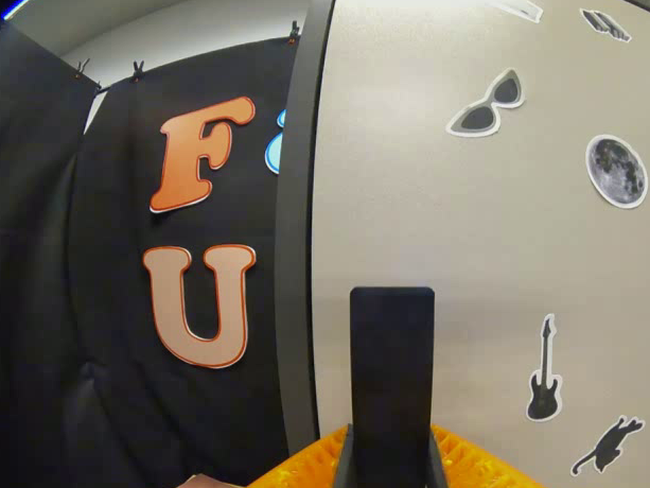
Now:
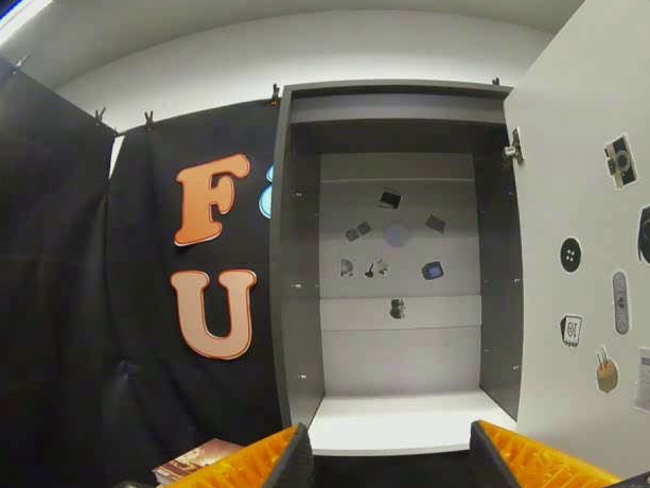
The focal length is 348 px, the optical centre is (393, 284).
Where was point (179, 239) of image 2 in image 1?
[156, 204]
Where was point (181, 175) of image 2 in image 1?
[167, 125]
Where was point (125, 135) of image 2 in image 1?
[109, 89]
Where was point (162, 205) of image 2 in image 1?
[141, 164]
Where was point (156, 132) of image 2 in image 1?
[144, 82]
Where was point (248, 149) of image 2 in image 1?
[255, 92]
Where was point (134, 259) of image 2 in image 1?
[102, 233]
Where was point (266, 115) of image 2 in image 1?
[281, 55]
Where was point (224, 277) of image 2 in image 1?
[211, 255]
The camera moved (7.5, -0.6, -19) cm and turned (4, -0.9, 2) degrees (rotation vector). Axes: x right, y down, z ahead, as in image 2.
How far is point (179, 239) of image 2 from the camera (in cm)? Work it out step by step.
Same point in image 1: (156, 204)
Lens distortion: too large to triangulate
Depth ≈ 88.3 cm
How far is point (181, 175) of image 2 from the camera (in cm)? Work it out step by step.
Same point in image 1: (167, 125)
Lens distortion: too large to triangulate
Depth ≈ 89.9 cm
